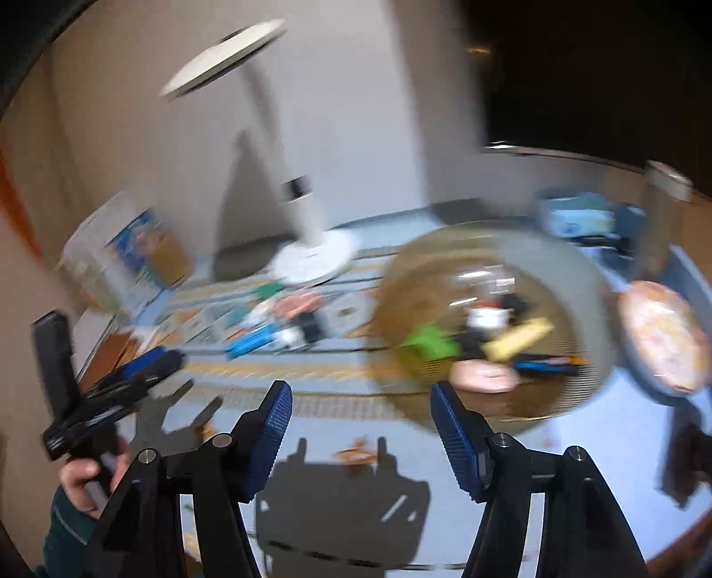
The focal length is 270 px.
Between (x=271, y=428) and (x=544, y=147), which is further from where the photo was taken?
(x=544, y=147)

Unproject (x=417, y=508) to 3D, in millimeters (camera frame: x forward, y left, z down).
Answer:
(184, -49, 162)

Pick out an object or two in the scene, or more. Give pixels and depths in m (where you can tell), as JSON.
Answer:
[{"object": "blue box", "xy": [574, 218], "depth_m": 0.330}, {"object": "metal tumbler", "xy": [668, 190]}, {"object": "pink patterned plate", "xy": [663, 337]}, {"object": "round woven basket", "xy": [410, 293], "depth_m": 0.313}, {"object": "blue pen", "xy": [542, 365], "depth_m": 0.218}]

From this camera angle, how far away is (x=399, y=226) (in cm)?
48.2

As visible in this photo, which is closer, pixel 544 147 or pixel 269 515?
pixel 269 515

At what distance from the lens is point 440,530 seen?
16.5 cm

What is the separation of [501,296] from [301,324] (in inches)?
9.54

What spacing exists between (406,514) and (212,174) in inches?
25.12

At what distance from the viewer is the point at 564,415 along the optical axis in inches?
7.75

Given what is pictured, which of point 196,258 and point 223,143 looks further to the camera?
point 196,258

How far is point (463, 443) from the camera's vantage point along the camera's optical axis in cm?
7.3

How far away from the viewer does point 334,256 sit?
44.0 cm

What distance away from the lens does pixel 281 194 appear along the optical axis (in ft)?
1.599

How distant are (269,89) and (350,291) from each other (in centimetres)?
33.8

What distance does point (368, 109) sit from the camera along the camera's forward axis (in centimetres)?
35.1

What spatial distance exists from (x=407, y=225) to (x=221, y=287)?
0.383 meters

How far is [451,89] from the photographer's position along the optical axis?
301 mm

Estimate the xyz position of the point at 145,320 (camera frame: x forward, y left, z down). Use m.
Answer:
(0.515, 0.513, 0.014)
